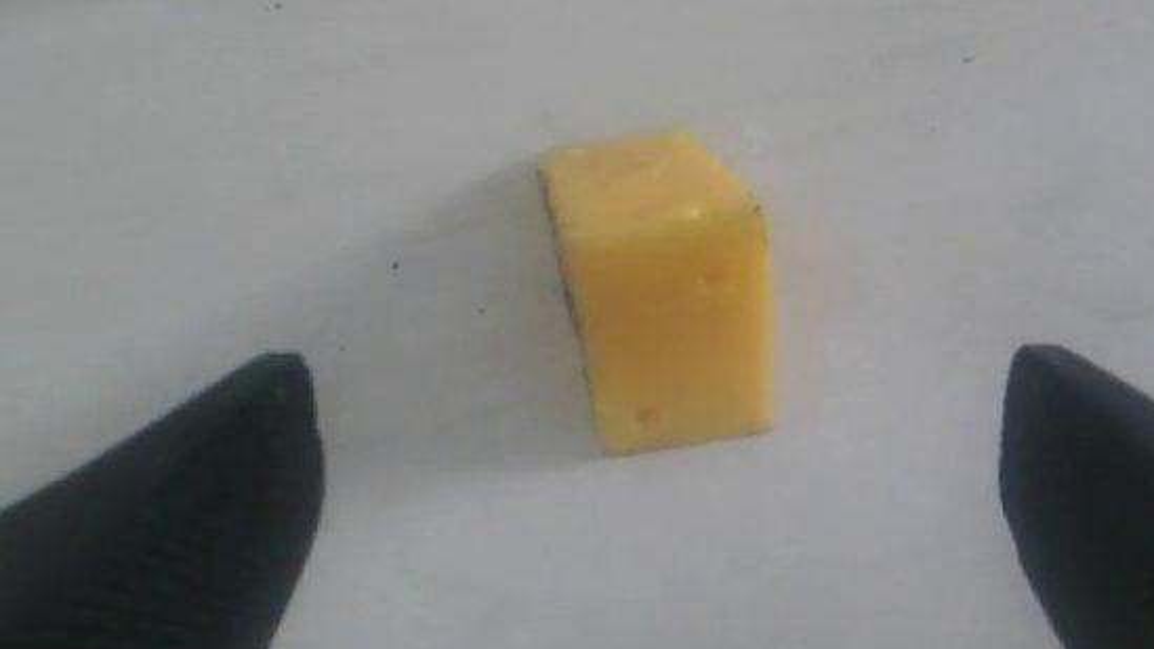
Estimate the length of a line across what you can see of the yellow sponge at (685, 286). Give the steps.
Physical size ~ 3.1 cm
Edges: (573, 305), (770, 272)
Apparent size = sqrt((770 - 573)**2 + (305 - 272)**2) = 200 px
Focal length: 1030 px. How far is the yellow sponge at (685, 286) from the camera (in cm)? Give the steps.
Depth = focal length * physical size / apparent size = 1030 * 3.1 / 200 = 16.0 cm
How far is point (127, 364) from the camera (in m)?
0.203
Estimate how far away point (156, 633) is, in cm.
8.4
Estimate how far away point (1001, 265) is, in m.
0.207
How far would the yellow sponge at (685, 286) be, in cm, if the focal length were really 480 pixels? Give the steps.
Depth = focal length * physical size / apparent size = 480 * 3.1 / 200 = 7.4 cm
